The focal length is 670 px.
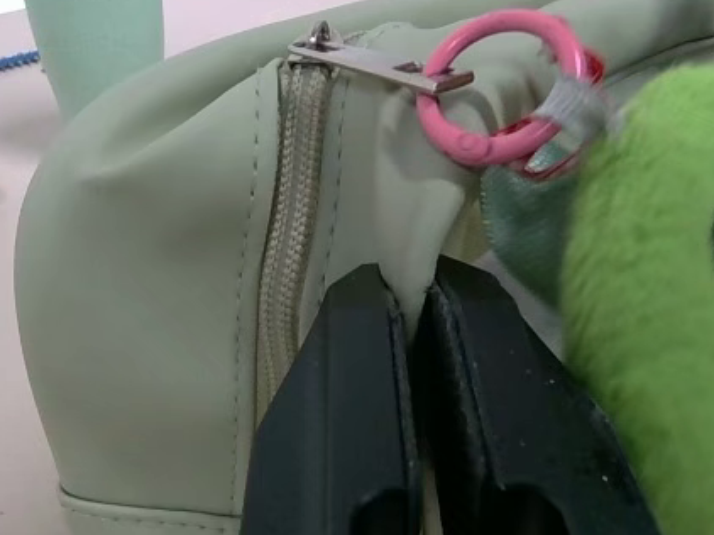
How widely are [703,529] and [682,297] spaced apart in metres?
0.025

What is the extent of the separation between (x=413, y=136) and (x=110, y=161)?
0.178 ft

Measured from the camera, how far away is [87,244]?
11.7cm

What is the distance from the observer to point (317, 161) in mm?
102

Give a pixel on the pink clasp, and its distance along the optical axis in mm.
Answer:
(508, 95), 96 mm

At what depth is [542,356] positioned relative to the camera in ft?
0.232

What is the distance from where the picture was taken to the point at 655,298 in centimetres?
7.2

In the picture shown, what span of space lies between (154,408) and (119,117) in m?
0.054

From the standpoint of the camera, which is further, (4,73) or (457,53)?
(4,73)

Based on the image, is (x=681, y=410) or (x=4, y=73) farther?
(x=4, y=73)

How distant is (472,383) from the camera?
0.067 meters

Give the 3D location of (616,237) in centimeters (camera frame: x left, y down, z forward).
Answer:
(-2.9, -0.3, 7.5)

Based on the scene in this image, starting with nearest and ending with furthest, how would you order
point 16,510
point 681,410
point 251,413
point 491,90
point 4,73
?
1. point 681,410
2. point 491,90
3. point 251,413
4. point 16,510
5. point 4,73

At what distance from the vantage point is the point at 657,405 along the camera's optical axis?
0.072 metres

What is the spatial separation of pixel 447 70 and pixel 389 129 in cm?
1.3

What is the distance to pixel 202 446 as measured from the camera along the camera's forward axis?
124 millimetres

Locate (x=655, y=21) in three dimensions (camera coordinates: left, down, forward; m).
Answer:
(-0.058, -0.048, 0.128)

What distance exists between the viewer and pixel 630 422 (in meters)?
0.073
